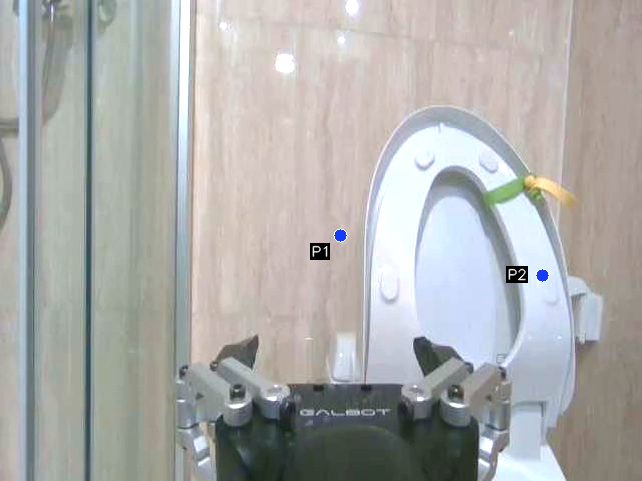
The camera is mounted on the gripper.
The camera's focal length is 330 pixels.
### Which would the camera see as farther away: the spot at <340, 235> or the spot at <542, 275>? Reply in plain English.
Looks like the spot at <340, 235>.

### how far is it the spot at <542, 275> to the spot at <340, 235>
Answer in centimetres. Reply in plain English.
46.6 centimeters or so.

